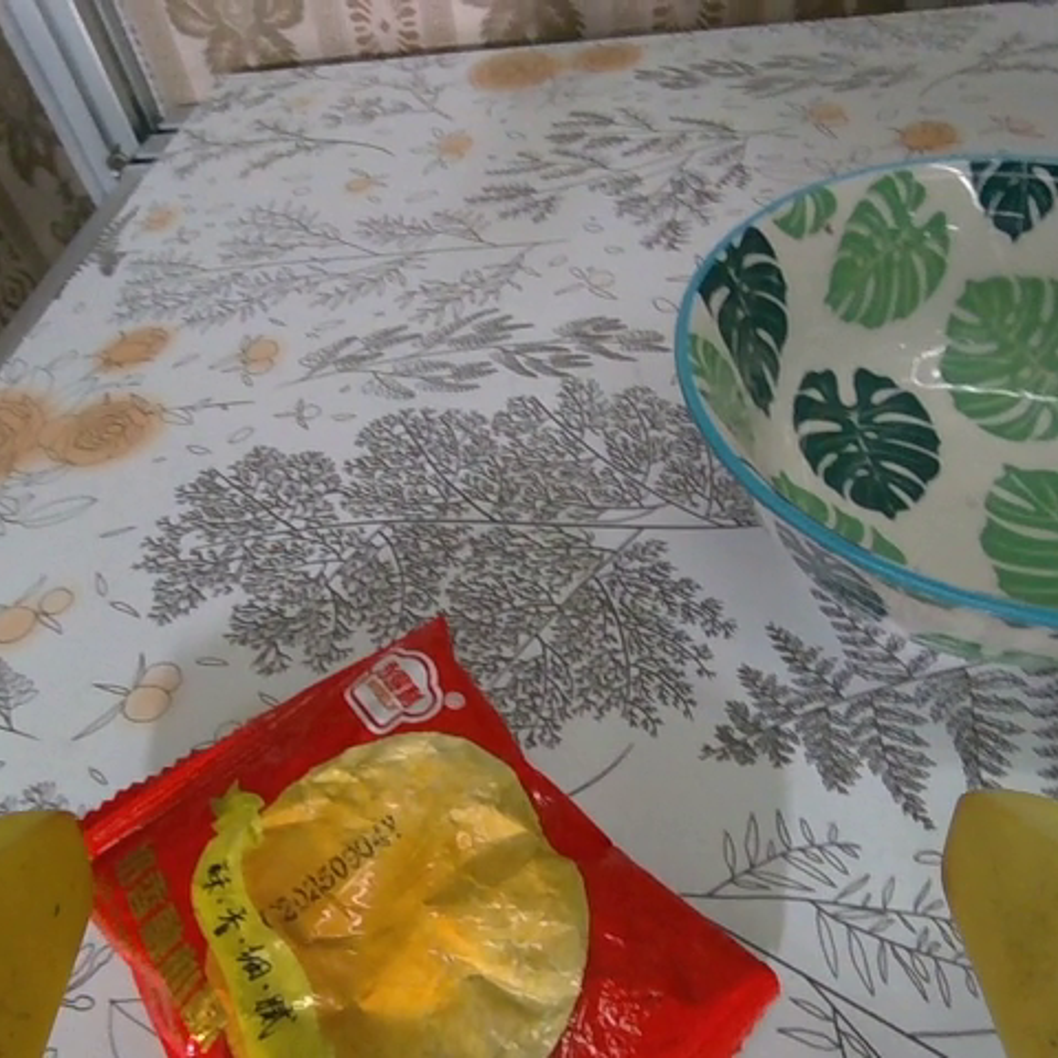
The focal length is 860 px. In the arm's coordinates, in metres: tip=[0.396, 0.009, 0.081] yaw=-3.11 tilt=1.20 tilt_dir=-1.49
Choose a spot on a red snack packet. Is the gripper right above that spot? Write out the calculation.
Red snack packet: pixel (426, 884)
Where the gripper would land: (550, 969)
Error right in the picture ≈ -0.019 m
Error up in the picture ≈ 0.013 m
Picture right, in the arm's axes = (cos(yaw), sin(yaw)) = (cos(-3.11), sin(-3.11)) = (-1.000, -0.032)
Picture up, in the arm's axes = (-sin(yaw), cos(yaw)) = (0.032, -1.000)
Move = error right · picture right + error up · picture up = -0.019 · (-1.000, -0.032) + 0.013 · (0.032, -1.000) = (0.019, -0.012) m
Target = tip + move = (0.396, 0.009) + (0.019, -0.012) = (0.415, -0.003) m
Length of the move = √(0.019² + (-0.012)²) = 0.022 m
Lined up (within 0.02 m)? 0.022 ≥ 0.02, so no
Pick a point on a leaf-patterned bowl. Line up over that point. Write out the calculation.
Leaf-patterned bowl: pixel (975, 397)
Where the gripper would land: (550, 969)
Error right in the picture ≈ 0.104 m
Error up in the picture ≈ 0.117 m
Picture right, in the arm's axes = (cos(yaw), sin(yaw)) = (cos(-3.11), sin(-3.11)) = (-1.000, -0.032)
Picture up, in the arm's axes = (-sin(yaw), cos(yaw)) = (0.032, -1.000)
Move = error right · picture right + error up · picture up = 0.104 · (-1.000, -0.032) + 0.117 · (0.032, -1.000) = (-0.100, -0.120) m
Target = tip + move = (0.396, 0.009) + (-0.100, -0.120) = (0.296, -0.111) m
Length of the move = √((-0.100)² + (-0.120)²) = 0.156 m
Lined up to begin with (within 0.02 m)? 0.156 ≥ 0.02, so no
